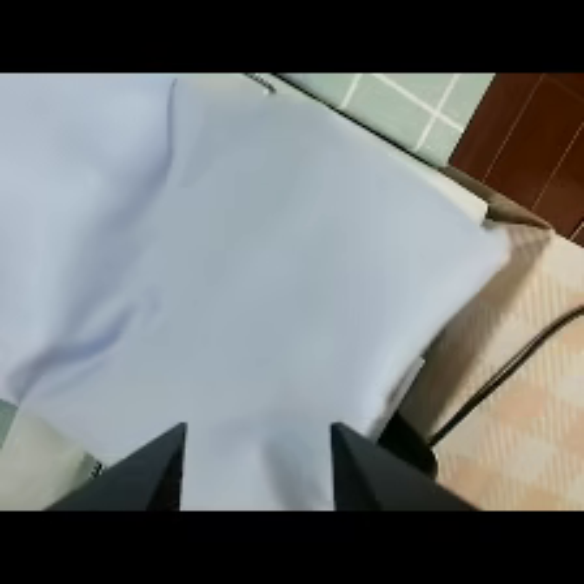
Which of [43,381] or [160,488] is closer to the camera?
[160,488]

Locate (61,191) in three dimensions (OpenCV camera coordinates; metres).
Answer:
(-0.111, -0.077, 0.345)

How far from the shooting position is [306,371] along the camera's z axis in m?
0.40

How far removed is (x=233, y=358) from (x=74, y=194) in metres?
0.14

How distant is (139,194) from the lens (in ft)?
1.17

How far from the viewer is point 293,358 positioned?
399 mm

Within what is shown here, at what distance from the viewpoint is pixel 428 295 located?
0.40 meters

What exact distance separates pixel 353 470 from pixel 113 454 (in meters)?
0.26

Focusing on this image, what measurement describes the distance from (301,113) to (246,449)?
8.72 inches

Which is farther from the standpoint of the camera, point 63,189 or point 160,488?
point 63,189

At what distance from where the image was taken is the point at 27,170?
0.34 metres

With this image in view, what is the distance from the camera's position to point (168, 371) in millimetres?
387

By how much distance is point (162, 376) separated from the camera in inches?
15.26

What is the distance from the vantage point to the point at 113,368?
38.2cm

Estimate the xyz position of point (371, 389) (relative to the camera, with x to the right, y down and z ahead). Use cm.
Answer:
(8.0, 4.4, 40.5)

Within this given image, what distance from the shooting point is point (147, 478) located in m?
0.15

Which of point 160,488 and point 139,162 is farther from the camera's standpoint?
point 139,162

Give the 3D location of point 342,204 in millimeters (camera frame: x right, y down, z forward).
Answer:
(56, -76, 376)

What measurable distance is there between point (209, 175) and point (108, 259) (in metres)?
0.08

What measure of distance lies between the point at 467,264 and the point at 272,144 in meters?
0.15

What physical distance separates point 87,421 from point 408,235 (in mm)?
239
